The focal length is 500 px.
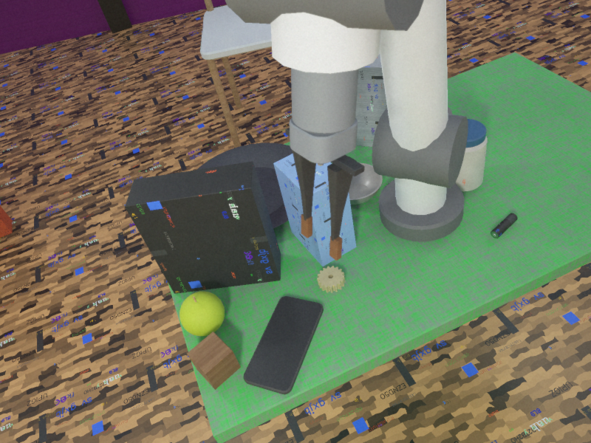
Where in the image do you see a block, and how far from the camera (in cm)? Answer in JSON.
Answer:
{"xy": [214, 360], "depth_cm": 65.2}

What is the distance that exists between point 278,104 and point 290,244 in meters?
1.614

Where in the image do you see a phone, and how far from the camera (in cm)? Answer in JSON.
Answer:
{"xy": [284, 345], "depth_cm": 69.2}

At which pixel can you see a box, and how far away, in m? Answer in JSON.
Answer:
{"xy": [207, 227], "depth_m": 0.700}

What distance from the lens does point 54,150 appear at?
240.8 centimetres

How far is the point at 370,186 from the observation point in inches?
35.10

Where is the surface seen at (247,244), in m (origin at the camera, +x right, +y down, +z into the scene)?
(-0.069, 0.032, 0.724)

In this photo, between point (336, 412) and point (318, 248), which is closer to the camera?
point (318, 248)

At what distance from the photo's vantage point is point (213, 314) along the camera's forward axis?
0.705 metres

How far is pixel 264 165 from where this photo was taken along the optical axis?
0.992m

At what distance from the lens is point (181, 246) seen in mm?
726

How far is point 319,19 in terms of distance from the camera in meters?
0.314

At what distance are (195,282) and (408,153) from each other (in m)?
0.377

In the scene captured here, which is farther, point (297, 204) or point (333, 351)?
point (297, 204)

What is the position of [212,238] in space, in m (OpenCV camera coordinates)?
(-0.118, 0.024, 0.715)

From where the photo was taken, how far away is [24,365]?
1.536 meters

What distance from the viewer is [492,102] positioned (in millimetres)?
1012

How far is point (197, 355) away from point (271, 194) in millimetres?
359

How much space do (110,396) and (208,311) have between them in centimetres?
88.6

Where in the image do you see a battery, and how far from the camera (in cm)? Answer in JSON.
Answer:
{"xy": [504, 225], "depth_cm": 76.5}

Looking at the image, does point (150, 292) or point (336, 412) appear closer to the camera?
point (336, 412)
